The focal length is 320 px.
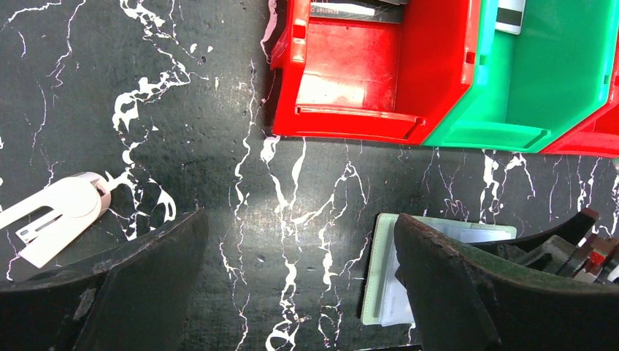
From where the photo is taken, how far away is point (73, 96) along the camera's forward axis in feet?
0.702

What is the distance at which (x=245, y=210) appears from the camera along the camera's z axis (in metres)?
0.254

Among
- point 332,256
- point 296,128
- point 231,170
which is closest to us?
point 296,128

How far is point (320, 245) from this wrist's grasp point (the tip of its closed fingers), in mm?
133

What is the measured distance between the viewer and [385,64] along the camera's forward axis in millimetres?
266

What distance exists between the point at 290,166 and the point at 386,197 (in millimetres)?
93

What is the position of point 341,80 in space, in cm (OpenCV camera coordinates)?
(3.1, -8.1, 25.8)

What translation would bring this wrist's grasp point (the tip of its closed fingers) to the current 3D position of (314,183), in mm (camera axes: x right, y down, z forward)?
(11, -13, 117)

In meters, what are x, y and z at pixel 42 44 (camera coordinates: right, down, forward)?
(-0.172, -0.089, 0.206)

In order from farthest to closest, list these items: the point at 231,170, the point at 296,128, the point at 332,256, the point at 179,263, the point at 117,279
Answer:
the point at 332,256 > the point at 231,170 > the point at 296,128 > the point at 179,263 > the point at 117,279

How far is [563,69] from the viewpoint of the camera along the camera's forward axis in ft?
0.831

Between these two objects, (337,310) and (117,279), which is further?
(337,310)

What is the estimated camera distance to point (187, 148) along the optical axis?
0.778ft

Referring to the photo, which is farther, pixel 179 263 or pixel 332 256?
pixel 332 256

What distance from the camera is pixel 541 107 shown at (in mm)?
270

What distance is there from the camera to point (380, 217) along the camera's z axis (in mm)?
284

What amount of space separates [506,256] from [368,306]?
0.124 metres

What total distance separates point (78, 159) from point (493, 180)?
0.361 metres

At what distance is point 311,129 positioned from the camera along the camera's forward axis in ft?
0.731

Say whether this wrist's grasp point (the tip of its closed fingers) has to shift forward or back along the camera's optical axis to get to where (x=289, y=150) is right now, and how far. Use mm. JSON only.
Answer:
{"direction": "forward", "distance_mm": 107}

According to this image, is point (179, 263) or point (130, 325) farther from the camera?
point (179, 263)

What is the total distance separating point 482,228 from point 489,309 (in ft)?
0.889

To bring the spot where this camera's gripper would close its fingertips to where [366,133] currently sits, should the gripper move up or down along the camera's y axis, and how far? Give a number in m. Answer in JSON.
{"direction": "up", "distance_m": 0.051}

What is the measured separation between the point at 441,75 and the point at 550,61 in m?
0.128

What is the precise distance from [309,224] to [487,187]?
186 millimetres

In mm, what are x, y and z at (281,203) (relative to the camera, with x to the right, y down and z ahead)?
(-18, 21, 261)

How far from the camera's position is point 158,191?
23.6cm
